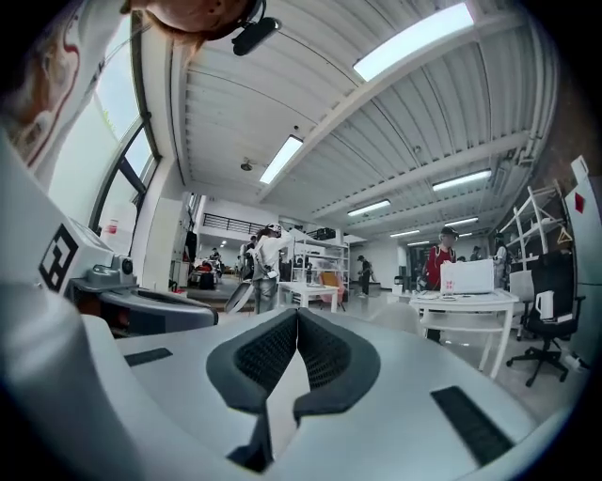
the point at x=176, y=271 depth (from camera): 1817 mm.
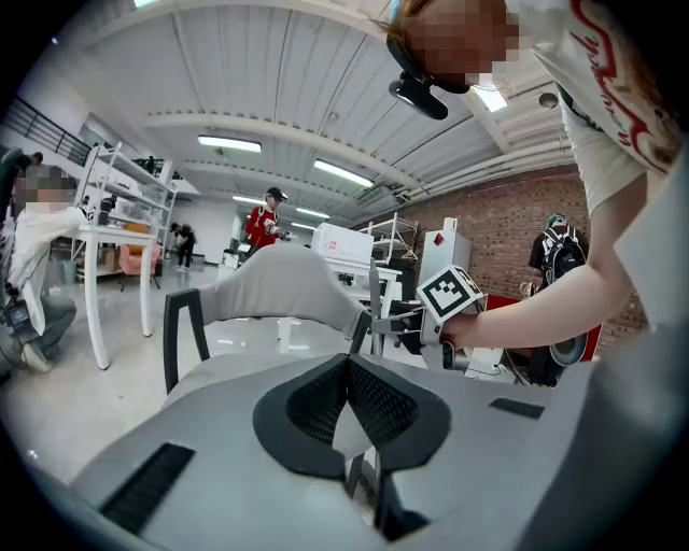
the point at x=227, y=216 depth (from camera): 4411 mm.
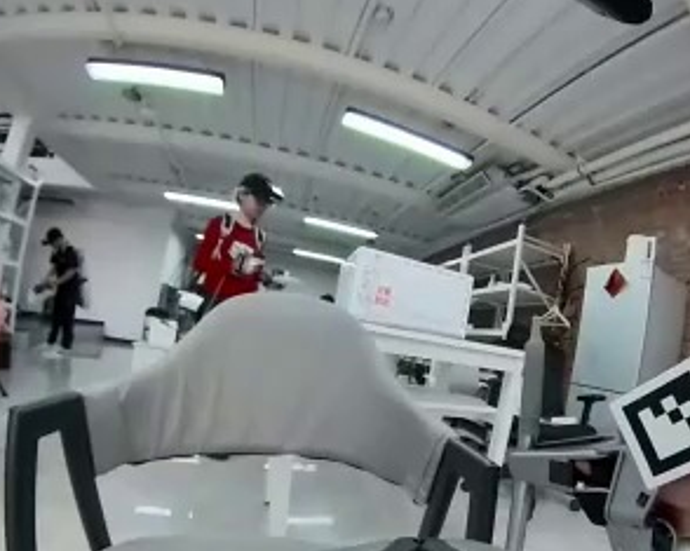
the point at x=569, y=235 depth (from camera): 3169 mm.
